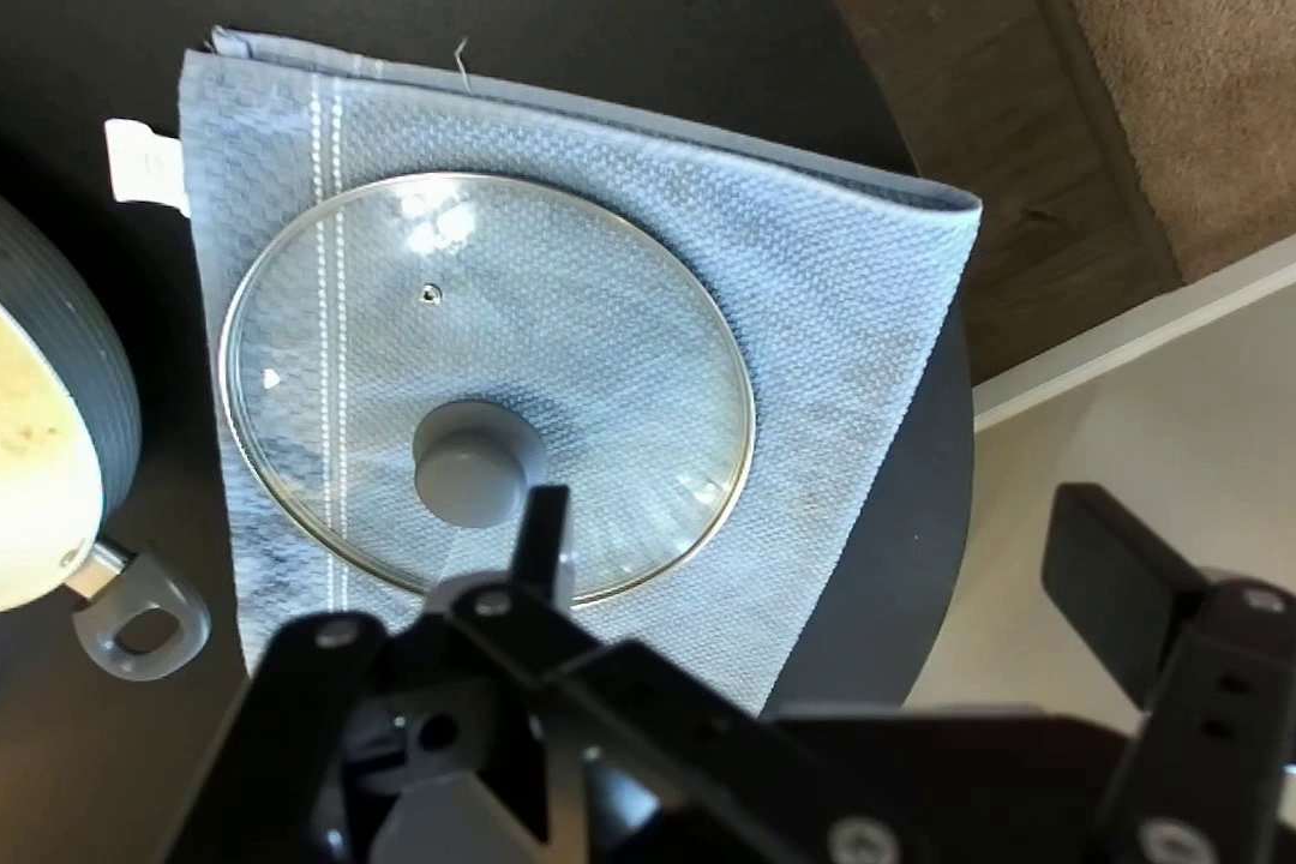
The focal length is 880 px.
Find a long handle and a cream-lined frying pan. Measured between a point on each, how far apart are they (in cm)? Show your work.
Long handle: pixel (124, 583), depth ~ 44.6 cm
Cream-lined frying pan: pixel (6, 397), depth ~ 46.1 cm
Offset in the image plane ~ 11.8 cm
Depth offset = 46.1 - 44.6 = 1.5 cm
Distance = sqrt(offset in the image plane**2 + depth offset**2) = sqrt(11.8**2 + 1.5**2) = 11.9 cm
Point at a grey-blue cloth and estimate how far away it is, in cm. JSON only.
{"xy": [822, 241], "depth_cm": 38.5}
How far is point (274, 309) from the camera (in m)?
0.416
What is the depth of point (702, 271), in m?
0.396
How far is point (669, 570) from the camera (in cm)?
50.0
